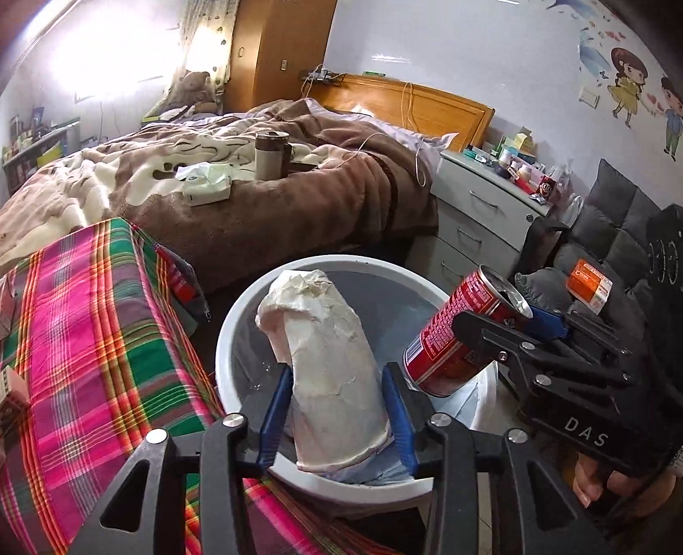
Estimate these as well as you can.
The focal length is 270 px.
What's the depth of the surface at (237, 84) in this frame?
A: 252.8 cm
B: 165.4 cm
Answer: B
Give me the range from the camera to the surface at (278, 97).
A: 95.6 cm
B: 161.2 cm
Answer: B
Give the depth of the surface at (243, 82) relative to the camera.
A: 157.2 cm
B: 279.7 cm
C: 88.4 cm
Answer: A
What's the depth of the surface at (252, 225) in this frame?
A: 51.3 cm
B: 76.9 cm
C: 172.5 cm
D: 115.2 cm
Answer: A
